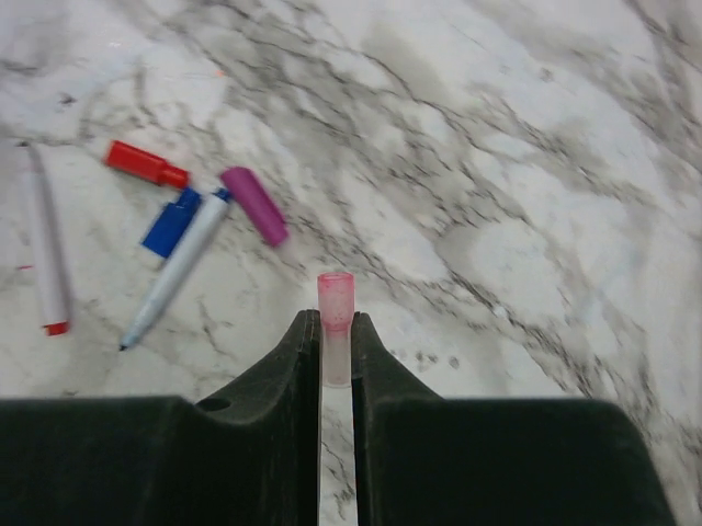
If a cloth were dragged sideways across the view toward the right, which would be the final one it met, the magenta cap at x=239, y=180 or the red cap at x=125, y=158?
The magenta cap
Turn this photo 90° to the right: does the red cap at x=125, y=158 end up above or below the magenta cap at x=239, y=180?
Above
